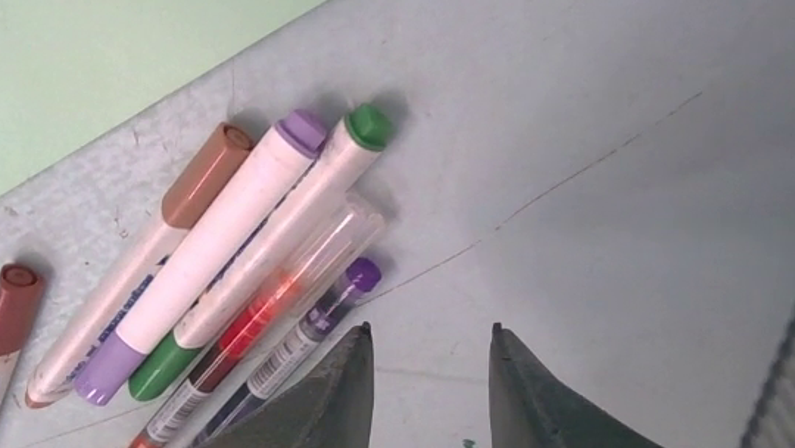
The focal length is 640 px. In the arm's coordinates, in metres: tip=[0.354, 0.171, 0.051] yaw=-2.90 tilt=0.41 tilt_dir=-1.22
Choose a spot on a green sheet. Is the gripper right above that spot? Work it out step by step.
Green sheet: at (8, 25)
Spot straight below the gripper: (437, 259)
Error right in the picture ≈ -0.107 m
Error up in the picture ≈ 0.064 m
Picture right, in the arm's axes = (cos(yaw), sin(yaw)) = (cos(-2.90), sin(-2.90)) = (-0.971, -0.239)
Picture up, in the arm's axes = (-sin(yaw), cos(yaw)) = (0.239, -0.971)
Move = error right · picture right + error up · picture up = -0.107 · (-0.971, -0.239) + 0.064 · (0.239, -0.971) = (0.119, -0.037) m
New position = tip + move = (0.354, 0.171) + (0.119, -0.037) = (0.473, 0.134) m
Distance to move = √(0.119² + (-0.037)²) = 0.125 m
Lined up (within 0.02 m)? 0.125 ≥ 0.02, so no
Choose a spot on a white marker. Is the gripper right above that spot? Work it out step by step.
White marker: at (221, 155)
Spot straight below the gripper: (437, 259)
Error right in the picture ≈ -0.053 m
Error up in the picture ≈ 0.035 m
Picture right, in the arm's axes = (cos(yaw), sin(yaw)) = (cos(-2.90), sin(-2.90)) = (-0.971, -0.239)
Picture up, in the arm's axes = (-sin(yaw), cos(yaw)) = (0.239, -0.971)
Move = error right · picture right + error up · picture up = -0.053 · (-0.971, -0.239) + 0.035 · (0.239, -0.971) = (0.060, -0.021) m
New position = tip + move = (0.354, 0.171) + (0.060, -0.021) = (0.414, 0.150) m
Distance to move = √(0.060² + (-0.021)²) = 0.064 m
Lined up (within 0.02 m)? 0.064 ≥ 0.02, so no
